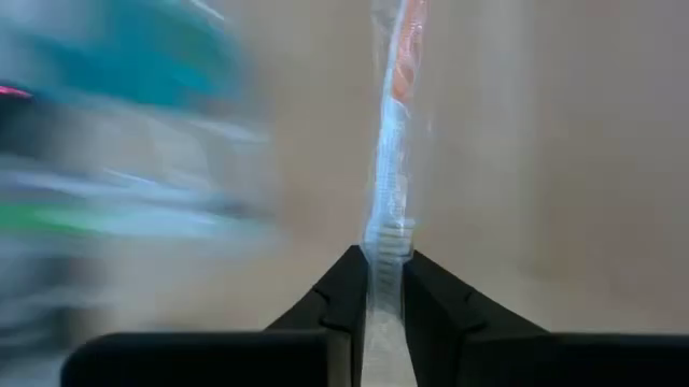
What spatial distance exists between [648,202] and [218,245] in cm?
18.6

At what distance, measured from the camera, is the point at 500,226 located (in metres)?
0.13

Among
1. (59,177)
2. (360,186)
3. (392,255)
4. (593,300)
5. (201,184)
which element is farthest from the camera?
(59,177)

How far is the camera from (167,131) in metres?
0.20

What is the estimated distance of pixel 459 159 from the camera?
13.4 cm

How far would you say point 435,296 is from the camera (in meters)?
0.07

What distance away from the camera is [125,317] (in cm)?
23.2

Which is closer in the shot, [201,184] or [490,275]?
[490,275]

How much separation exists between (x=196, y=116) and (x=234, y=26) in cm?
5.2

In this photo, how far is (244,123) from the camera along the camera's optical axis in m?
0.18

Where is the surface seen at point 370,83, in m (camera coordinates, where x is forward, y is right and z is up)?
(0.148, 0.010, 0.048)

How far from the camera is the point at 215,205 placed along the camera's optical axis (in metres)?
0.19

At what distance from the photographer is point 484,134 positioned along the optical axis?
5.08 inches

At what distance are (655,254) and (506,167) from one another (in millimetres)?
52

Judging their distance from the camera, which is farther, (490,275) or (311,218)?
(311,218)

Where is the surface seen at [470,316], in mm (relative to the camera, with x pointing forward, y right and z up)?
(63, 22, -22)

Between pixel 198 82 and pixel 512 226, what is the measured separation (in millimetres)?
170
